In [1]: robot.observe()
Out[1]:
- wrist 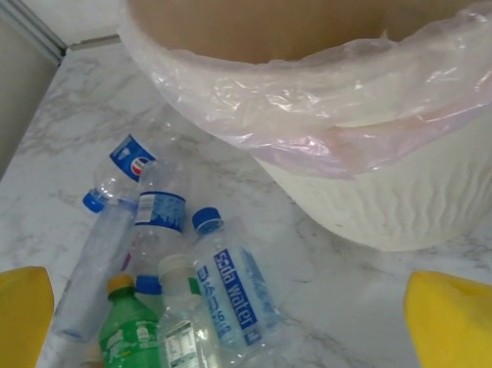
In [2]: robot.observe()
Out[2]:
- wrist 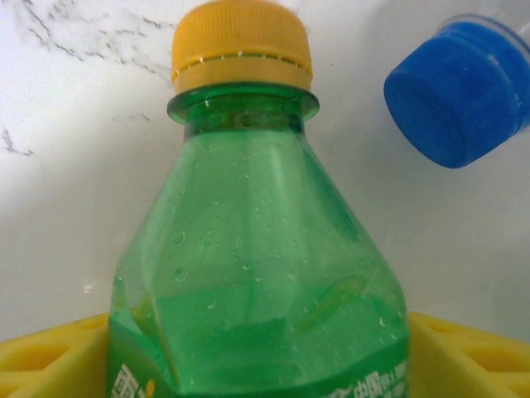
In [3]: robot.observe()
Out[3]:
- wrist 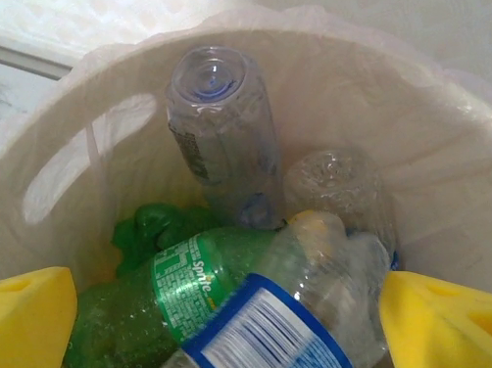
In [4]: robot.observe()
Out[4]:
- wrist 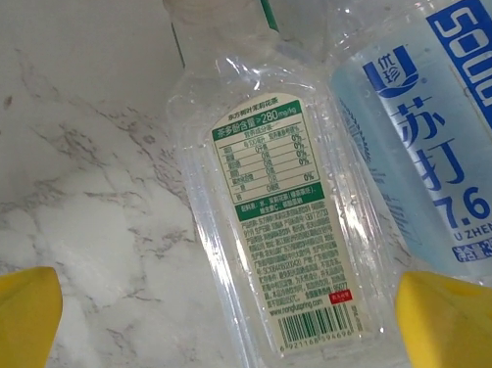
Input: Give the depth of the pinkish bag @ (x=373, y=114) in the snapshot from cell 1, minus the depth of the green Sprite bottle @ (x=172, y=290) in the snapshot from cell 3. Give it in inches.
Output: -1.6 inches.
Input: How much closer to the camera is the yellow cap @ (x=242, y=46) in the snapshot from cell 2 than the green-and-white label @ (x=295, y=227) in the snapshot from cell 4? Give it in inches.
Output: 2.0 inches.
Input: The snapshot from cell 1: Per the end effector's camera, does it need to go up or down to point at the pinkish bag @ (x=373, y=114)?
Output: Up.
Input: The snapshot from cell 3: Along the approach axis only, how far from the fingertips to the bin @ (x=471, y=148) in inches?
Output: About 4.5 inches.
